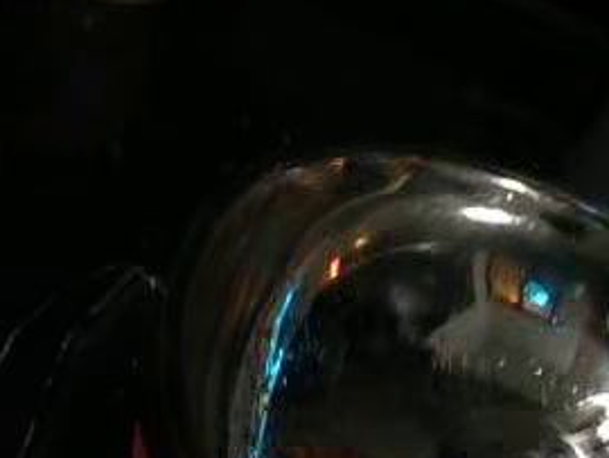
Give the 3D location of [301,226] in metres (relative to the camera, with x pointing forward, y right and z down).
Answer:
(0.189, -0.001, -0.001)

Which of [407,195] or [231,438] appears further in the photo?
[407,195]

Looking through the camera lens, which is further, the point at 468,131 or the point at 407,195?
the point at 468,131

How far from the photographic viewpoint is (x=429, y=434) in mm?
172

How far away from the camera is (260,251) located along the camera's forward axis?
0.179 meters

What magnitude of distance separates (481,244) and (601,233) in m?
0.029

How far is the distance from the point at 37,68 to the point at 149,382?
0.793 feet

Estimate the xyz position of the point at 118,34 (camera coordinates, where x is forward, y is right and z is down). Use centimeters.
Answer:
(38.5, -7.7, -8.1)

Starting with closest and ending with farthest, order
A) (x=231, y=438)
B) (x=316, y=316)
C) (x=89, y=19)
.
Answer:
(x=231, y=438)
(x=316, y=316)
(x=89, y=19)

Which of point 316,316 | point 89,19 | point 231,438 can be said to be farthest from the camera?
point 89,19

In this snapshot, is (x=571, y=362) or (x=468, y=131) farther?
(x=468, y=131)

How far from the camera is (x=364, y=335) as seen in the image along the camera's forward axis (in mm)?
183

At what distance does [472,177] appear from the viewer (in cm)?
21.3

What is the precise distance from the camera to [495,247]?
0.671 ft

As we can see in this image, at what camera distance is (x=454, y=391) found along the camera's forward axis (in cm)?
18.1

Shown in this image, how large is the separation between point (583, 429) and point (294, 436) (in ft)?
0.198

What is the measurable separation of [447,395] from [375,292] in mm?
26

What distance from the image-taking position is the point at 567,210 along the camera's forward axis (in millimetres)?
211

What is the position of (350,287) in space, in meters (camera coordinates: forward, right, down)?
(0.188, 0.009, 0.012)

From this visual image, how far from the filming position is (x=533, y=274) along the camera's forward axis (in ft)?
0.663

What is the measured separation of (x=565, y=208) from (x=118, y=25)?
0.791 ft

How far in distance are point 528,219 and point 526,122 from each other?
0.872 feet

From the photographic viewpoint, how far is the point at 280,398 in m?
0.167
